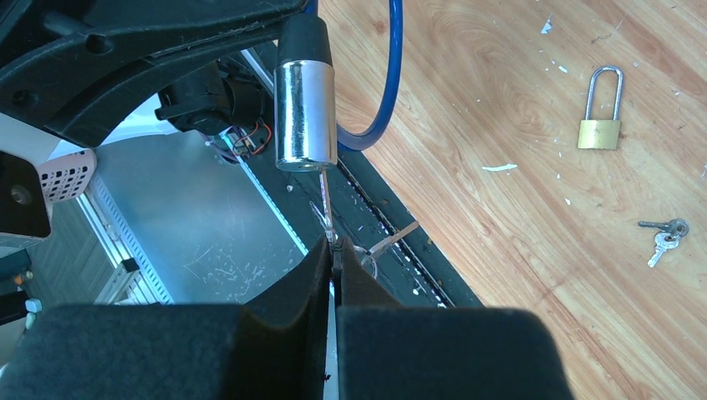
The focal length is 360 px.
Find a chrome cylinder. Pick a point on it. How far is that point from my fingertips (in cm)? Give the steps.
Where the fingertips would meet: at (335, 245), depth ~ 14.9 cm
Chrome cylinder: at (305, 107), depth ~ 13.9 cm
Ahead = object depth - fingertip depth = 13.9 - 14.9 = -1.0 cm
Right of the fingertips ~ -1.1 cm
Down from the fingertips ~ -5.4 cm
Total distance = sqrt(ahead**2 + right**2 + down**2) = sqrt((-1.0)**2 + (-1.1)**2 + (-5.4)**2) = 5.6 cm
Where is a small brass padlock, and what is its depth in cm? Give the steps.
Location: (597, 131)
Edge pixels: (597, 148), (606, 66)
Apparent size = sqrt((606 - 597)**2 + (148 - 66)**2) = 82 px
True size ~ 7.4 cm
Depth = focal length * true size / apparent size = 360 * 7.4 / 82 = 32.5 cm
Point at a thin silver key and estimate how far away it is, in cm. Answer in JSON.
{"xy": [666, 242], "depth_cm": 31.2}
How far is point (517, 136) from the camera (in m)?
0.36
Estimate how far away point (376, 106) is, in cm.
43.0
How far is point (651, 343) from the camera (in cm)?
33.2
